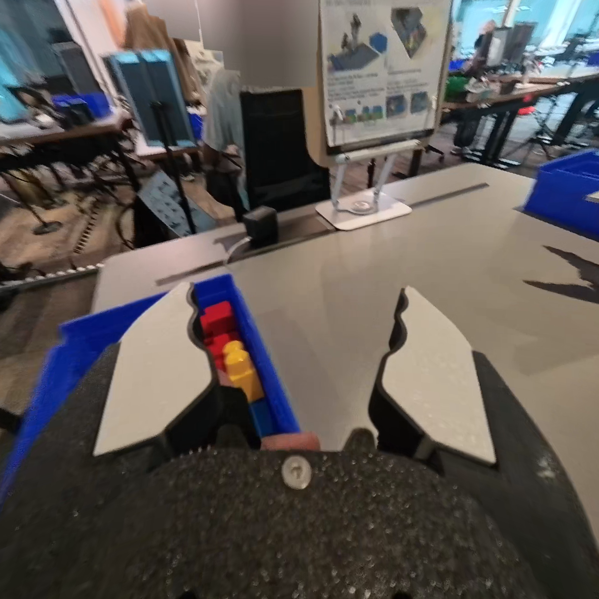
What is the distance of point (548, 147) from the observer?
3094 mm

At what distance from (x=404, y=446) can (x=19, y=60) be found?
271.58 inches

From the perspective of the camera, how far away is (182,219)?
1.68 m

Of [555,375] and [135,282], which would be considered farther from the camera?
[135,282]

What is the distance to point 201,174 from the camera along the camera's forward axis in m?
3.37

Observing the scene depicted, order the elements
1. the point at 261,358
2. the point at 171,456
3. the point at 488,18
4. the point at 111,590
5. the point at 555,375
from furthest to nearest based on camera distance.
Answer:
the point at 488,18 → the point at 555,375 → the point at 261,358 → the point at 171,456 → the point at 111,590

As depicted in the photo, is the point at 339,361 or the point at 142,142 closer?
the point at 339,361

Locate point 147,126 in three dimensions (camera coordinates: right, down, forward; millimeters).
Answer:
(-647, -734, 1066)

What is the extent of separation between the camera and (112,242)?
7.105 feet

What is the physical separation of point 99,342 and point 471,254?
2.196ft

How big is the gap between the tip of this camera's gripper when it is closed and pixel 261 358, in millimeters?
149

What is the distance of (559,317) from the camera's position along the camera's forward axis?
392 mm

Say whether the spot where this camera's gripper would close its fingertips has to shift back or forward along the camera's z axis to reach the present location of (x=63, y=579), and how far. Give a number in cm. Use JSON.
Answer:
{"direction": "back", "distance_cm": 10.6}

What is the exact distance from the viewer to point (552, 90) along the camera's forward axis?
226.1 centimetres

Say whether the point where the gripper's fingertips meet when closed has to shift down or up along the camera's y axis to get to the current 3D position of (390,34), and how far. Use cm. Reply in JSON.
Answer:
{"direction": "up", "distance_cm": 48.0}

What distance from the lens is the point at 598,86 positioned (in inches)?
98.32

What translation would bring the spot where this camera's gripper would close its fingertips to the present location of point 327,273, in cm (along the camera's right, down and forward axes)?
(5.7, -4.4, 36.5)

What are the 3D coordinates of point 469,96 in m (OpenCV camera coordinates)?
(1.307, -1.559, 1.934)

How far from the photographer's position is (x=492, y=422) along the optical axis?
63 millimetres

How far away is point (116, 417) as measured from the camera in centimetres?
6.2

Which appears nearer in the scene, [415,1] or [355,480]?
[355,480]

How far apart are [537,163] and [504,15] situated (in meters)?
3.81

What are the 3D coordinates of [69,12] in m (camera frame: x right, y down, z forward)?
(-3.347, -4.178, 3.661)

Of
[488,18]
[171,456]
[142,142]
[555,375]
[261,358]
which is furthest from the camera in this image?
[488,18]

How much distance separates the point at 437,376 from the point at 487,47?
13.339ft

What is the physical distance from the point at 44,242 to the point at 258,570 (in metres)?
3.23

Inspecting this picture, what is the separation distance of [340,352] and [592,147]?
4679 millimetres
